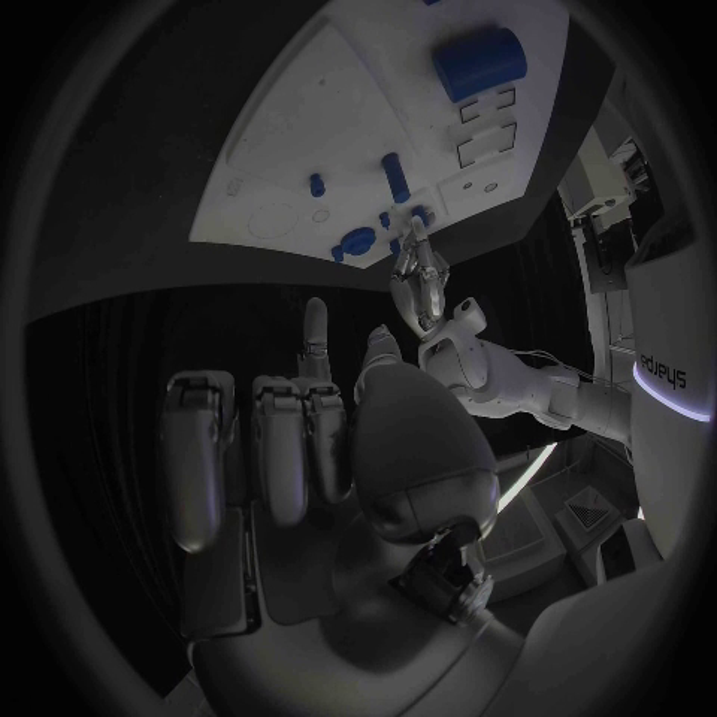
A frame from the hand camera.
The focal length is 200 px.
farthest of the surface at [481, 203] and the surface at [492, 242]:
the surface at [492, 242]
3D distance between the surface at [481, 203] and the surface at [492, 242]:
31.9 centimeters
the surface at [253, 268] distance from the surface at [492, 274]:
128.5 centimeters
